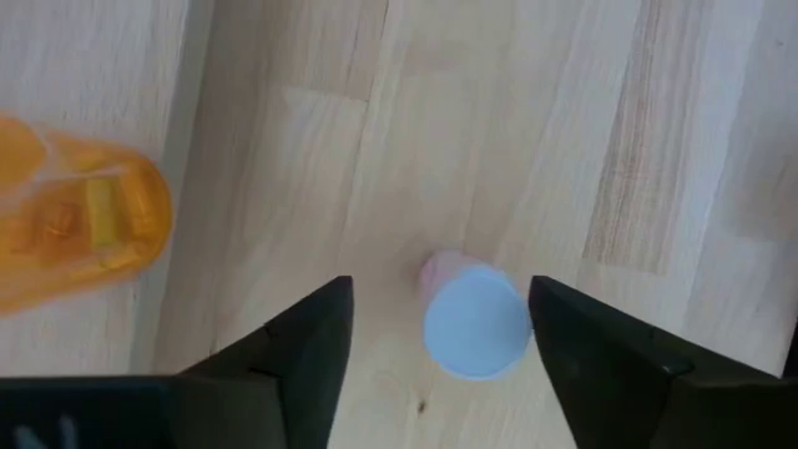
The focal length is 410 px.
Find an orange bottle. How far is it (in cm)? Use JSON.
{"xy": [75, 231], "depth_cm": 9.2}
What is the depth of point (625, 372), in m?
0.066
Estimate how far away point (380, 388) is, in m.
0.161
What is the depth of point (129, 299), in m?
0.115
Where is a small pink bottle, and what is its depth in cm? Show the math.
Location: (474, 321)
Edge pixels: (426, 319), (528, 309)
Size in the image = √((528 − 426)² + (319 − 309)²) = 102 px
True size ≈ 2.5 cm
Depth = focal length × true size ÷ size in the image = 410 × 2.5 ÷ 102 = 10.0 cm
